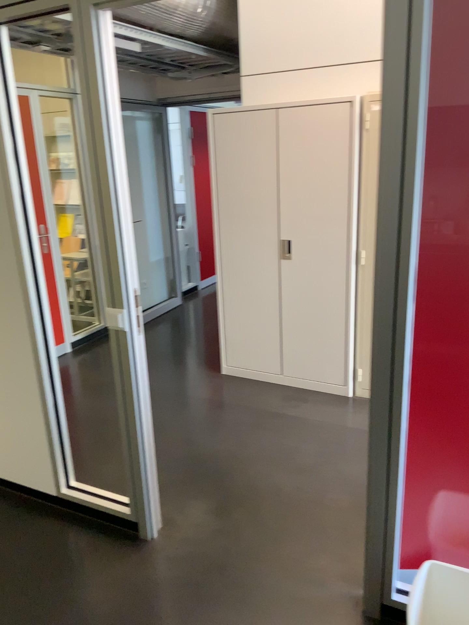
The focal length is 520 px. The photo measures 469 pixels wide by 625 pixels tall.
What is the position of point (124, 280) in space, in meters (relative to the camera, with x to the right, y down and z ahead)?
(-0.41, -0.09, 1.96)

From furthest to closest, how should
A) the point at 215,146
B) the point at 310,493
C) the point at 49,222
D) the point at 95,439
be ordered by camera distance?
the point at 49,222
the point at 215,146
the point at 95,439
the point at 310,493

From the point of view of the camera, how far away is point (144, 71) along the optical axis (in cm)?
448

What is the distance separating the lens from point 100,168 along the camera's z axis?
1.83 metres

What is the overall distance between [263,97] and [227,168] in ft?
2.32

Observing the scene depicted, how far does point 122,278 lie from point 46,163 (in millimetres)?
2658

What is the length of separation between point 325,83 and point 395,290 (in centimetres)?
250

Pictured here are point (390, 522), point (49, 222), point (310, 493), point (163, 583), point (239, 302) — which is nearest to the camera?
point (390, 522)

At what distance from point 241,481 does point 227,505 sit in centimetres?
20

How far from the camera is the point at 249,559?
2135 millimetres

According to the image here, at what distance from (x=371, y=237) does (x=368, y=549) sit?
1.94 m

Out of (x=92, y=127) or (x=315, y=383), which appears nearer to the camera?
(x=92, y=127)

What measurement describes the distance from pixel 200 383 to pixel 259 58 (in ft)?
7.74

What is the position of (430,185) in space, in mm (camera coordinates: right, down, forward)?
(592, -362, 1562)

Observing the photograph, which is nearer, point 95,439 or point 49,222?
point 95,439

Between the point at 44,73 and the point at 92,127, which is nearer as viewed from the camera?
the point at 92,127

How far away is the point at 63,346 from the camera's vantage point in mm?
4352

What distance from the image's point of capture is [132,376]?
2.10 m

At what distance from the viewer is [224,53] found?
409cm

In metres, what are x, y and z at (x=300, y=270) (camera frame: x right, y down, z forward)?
(0.44, -0.23, 3.43)

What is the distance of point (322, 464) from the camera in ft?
8.99

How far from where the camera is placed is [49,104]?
4.14m

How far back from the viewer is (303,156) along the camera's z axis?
10.5 feet
